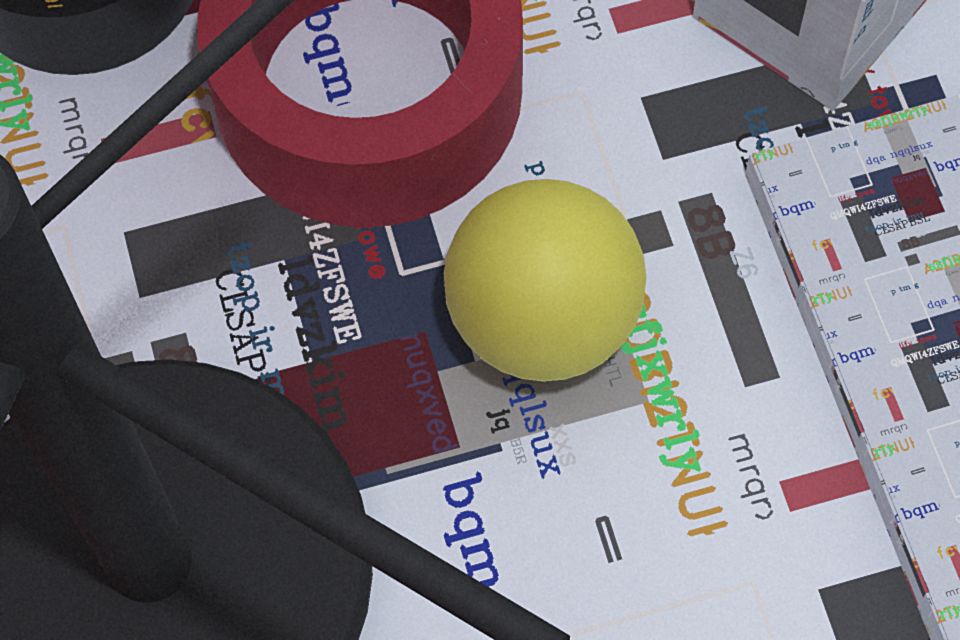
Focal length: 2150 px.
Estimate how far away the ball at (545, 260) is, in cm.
69.5
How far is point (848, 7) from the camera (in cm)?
70.9
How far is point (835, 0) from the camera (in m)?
0.71
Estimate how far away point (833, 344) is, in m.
0.72
